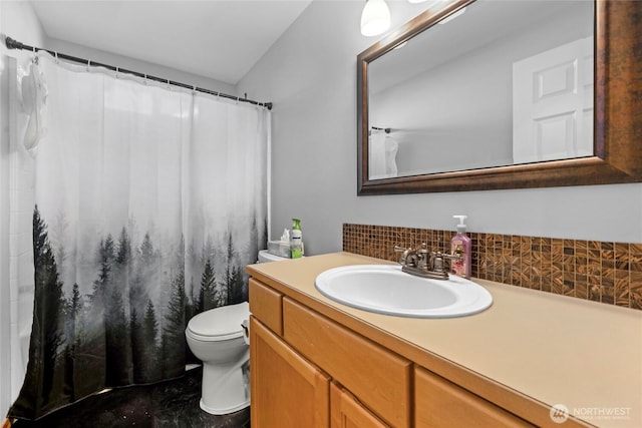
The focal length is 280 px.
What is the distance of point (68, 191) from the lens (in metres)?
1.53

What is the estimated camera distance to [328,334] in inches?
27.8

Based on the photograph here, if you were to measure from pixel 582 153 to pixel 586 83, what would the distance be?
0.18 meters

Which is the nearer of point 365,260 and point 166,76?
point 365,260

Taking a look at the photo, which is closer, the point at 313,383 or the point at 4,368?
the point at 313,383

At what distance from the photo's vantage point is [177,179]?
6.01 ft

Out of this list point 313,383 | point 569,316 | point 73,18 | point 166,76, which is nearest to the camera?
point 569,316

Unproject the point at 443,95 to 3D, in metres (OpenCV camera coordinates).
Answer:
(0.45, -0.44, 1.03)

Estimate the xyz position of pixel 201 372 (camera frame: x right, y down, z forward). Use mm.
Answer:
(-811, 1072, 1889)

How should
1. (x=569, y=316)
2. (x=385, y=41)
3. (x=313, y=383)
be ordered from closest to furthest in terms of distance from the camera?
(x=569, y=316)
(x=313, y=383)
(x=385, y=41)

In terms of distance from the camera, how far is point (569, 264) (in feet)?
2.38

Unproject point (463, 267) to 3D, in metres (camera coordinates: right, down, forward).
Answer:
(0.47, 0.17, 0.92)

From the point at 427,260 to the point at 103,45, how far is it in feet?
8.79

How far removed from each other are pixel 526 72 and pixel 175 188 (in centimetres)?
187

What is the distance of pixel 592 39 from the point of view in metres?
0.69

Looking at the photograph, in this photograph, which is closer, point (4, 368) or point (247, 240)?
point (4, 368)

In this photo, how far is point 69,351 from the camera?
1550mm

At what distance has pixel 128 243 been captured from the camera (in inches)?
66.4

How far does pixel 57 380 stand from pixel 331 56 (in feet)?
7.58

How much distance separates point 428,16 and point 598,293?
3.41ft

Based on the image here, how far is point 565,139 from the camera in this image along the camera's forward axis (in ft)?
2.45

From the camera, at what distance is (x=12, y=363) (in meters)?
1.33

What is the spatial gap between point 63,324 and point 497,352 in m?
2.04
